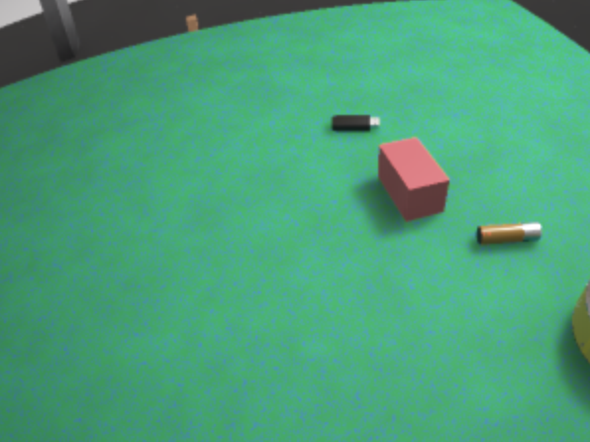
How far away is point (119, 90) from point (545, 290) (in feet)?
1.759

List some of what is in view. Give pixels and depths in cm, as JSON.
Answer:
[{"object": "block", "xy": [412, 179], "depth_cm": 35.2}, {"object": "plug", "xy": [355, 123], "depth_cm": 45.3}, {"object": "battery", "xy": [507, 232], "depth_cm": 33.4}]

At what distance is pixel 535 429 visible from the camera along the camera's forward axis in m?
0.239

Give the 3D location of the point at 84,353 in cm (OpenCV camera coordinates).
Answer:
(-15.0, 9.0, 30.7)

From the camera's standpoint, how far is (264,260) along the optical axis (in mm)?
353

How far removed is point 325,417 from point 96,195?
30.1cm

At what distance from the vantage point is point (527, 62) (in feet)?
1.828

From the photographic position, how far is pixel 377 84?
526 mm

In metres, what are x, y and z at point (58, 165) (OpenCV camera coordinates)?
(-0.256, -0.063, 0.476)

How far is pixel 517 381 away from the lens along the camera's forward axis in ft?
0.862

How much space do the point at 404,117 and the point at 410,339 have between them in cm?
25.7

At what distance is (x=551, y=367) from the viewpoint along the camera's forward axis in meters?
0.266

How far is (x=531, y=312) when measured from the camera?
0.297m

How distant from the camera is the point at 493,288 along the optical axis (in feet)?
1.033
